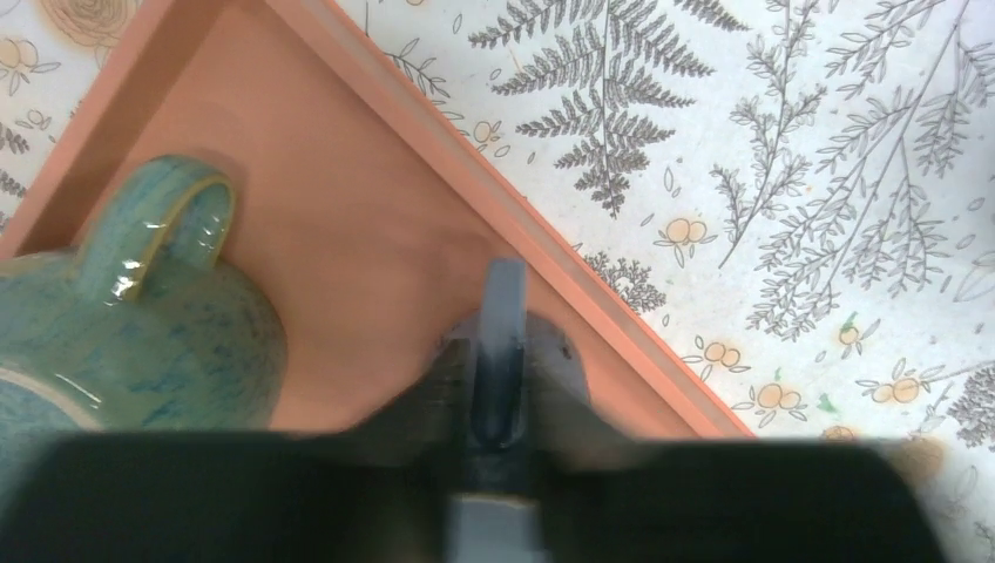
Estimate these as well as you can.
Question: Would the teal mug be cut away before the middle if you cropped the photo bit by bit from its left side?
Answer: yes

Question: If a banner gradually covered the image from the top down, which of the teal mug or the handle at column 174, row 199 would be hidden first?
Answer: the handle

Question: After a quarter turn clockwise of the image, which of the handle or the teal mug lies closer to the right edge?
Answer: the handle

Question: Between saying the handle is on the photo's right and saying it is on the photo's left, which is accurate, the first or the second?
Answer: the second

